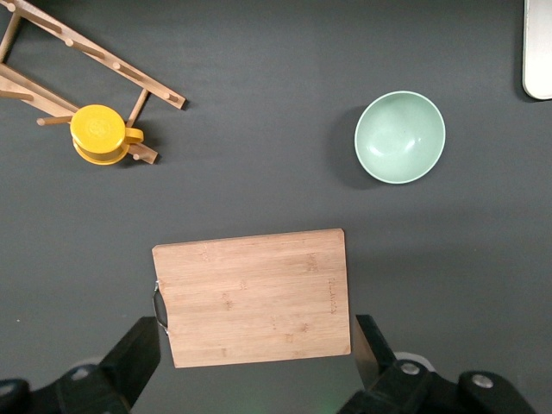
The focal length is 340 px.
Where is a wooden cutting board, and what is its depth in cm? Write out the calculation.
Location: (260, 297)
Opposite edges: (166, 307), (346, 291)
Span in the image = sqrt((346 - 166)**2 + (307 - 291)**2) = 181 px
Actual span ~ 32.3 cm
Depth = focal length * actual span / span in the image = 340 * 32.3 / 181 = 60.7 cm
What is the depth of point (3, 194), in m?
0.570
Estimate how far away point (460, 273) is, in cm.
59.3
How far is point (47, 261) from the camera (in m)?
0.595
